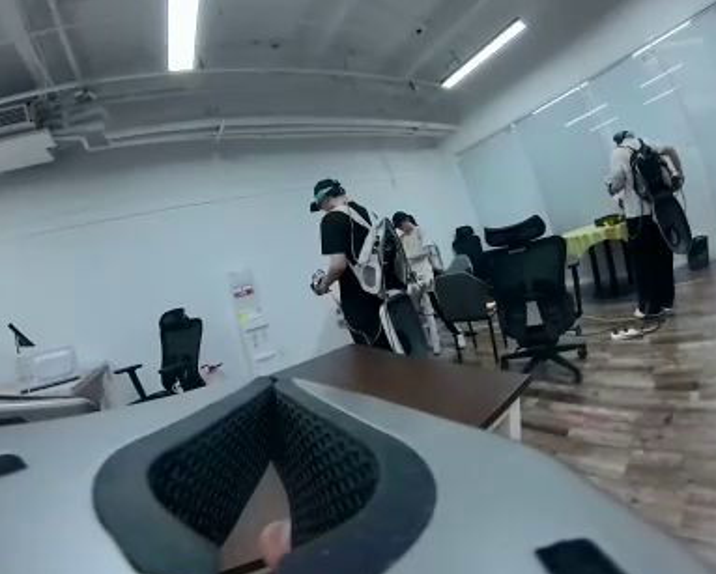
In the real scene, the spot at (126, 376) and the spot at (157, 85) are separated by 2.89 metres, point to point.
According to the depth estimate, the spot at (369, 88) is 3.27 metres from the camera.
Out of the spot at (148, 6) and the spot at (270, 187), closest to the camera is the spot at (148, 6).
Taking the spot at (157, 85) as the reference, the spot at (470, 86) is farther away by 1.98 metres.
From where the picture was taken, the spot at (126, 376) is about 2.04 metres away.
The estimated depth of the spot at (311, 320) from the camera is 3.05 metres.
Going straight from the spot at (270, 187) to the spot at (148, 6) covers 2.21 metres.
